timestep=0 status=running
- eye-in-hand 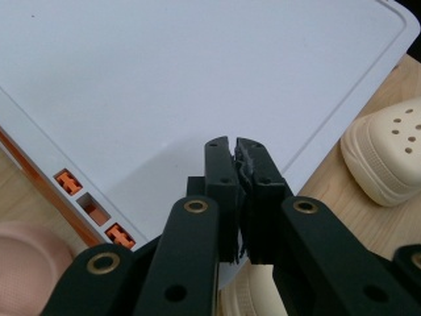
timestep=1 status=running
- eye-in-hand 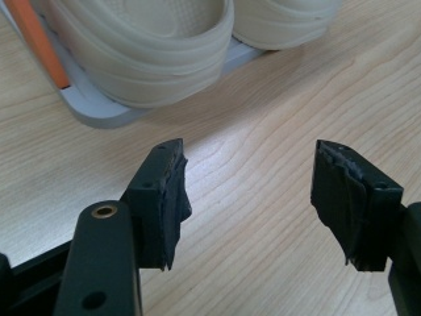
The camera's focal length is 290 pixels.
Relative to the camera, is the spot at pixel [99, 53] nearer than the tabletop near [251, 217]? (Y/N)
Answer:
Y
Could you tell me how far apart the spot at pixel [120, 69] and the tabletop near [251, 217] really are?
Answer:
About 11.0 cm
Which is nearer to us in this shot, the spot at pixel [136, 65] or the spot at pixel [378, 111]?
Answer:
The spot at pixel [136, 65]
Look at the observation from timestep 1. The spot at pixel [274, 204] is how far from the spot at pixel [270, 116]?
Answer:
About 6.6 cm
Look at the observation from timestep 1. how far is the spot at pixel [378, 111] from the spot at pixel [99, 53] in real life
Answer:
About 21.5 cm
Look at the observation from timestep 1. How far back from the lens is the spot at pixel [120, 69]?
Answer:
About 14.4 cm
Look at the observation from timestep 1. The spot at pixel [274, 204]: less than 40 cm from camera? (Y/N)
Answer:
Y
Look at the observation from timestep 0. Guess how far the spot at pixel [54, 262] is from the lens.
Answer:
About 21.0 cm
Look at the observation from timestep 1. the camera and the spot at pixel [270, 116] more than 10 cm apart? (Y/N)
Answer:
Y
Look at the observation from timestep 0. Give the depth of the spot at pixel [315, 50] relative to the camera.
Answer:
About 16.2 cm
